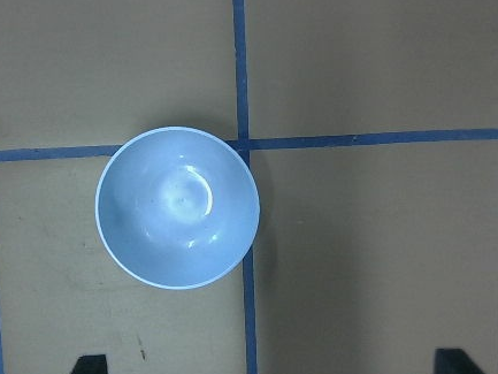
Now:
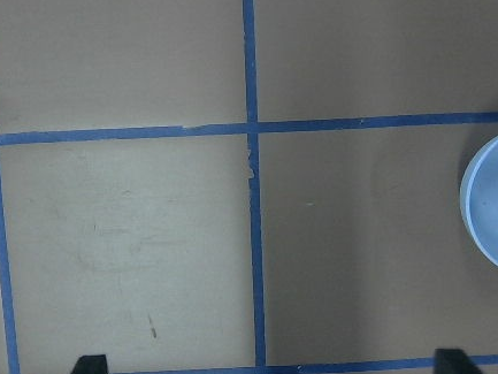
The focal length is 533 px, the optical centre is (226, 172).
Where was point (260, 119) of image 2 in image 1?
[251, 136]
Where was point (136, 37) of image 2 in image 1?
[127, 54]
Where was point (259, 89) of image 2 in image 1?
[250, 106]
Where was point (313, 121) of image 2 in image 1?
[305, 138]
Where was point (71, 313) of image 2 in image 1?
[60, 333]
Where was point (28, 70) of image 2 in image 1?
[19, 87]
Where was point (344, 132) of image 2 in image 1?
[336, 150]
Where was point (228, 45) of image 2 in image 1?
[219, 62]
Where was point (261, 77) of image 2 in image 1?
[252, 94]
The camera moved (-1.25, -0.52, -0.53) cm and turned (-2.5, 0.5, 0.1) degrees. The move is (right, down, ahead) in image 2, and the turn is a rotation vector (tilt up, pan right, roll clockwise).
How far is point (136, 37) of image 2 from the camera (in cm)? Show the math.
In image 1: (127, 54)
Lens distortion: small
With the camera's turn undone = (127, 54) rotated by (2.5, -0.5, -0.1) degrees = (121, 29)
Shift in x = 121 − 136 = -15 px
Pixels from centre = 121 − 226 = -105 px
Depth = (focal length × move right − pixels from centre × move ahead) ÷ shift = (533 × (-1.25) − (-105) × (-0.53)) ÷ (-15) = (-666.25 − 55.65) ÷ (-15) = -721.9 ÷ (-15) = 48.1 cm
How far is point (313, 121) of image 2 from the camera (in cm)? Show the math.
In image 1: (305, 138)
Lens distortion: small
With the camera's turn undone = (305, 138) rotated by (2.5, -0.5, -0.1) degrees = (300, 114)
Shift in x = 300 − 313 = -13 px
Pixels from centre = 300 − 226 = 74 px
Depth = (focal length × move right − pixels from centre × move ahead) ÷ shift = (533 × (-1.25) − 74 × (-0.53)) ÷ (-13) = (-666.25 − (-39.22)) ÷ (-13) = -627.03 ÷ (-13) = 48.2 cm
